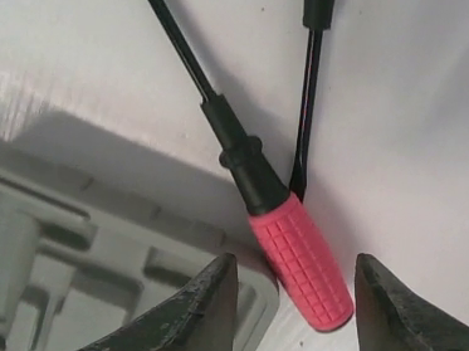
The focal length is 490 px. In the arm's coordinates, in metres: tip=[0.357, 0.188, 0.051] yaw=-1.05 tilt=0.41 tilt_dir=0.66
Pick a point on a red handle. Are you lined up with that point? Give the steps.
Red handle: at (299, 263)
Spot straight below the gripper: (300, 212)
Offset right in the image: about 0.000 m
Offset up in the image: about -0.020 m
Image right, in the arm's axes = (cos(yaw), sin(yaw)) = (cos(-1.05), sin(-1.05)) = (0.498, -0.867)
Image up, in the arm's axes = (-sin(yaw), cos(yaw)) = (0.867, 0.498)
Move = offset right * image right + offset up * image up = 0.000 * (0.498, -0.867) + (-0.020) * (0.867, 0.498) = (-0.017, -0.010) m
Target = tip + move = (0.357, 0.188) + (-0.017, -0.010) = (0.340, 0.178) m
Length of the move = sqrt((-0.017)^2 + (-0.010)^2) = 0.01972 m
Lined up (within 0.02 m)? 0.01972 < 0.02, so yes
